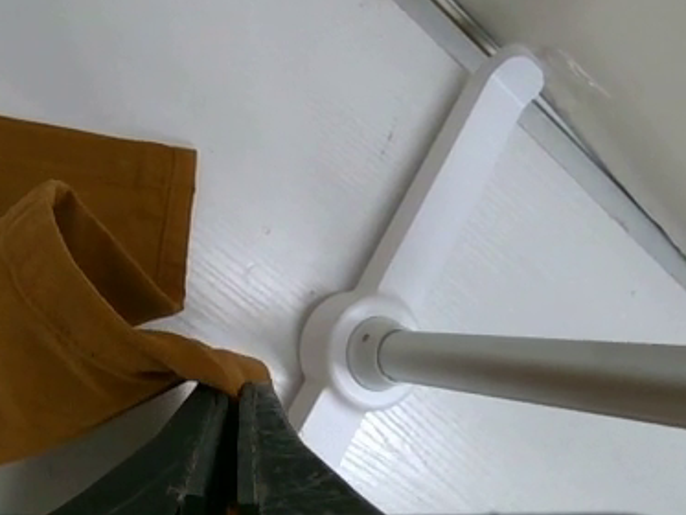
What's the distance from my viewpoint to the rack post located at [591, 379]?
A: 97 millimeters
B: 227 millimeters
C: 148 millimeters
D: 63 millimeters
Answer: B
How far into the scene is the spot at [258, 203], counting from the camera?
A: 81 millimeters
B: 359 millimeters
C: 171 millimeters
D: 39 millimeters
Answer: B
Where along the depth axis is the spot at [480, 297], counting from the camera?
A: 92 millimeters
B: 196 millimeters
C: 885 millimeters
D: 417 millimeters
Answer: D
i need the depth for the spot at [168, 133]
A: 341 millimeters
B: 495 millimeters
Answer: A
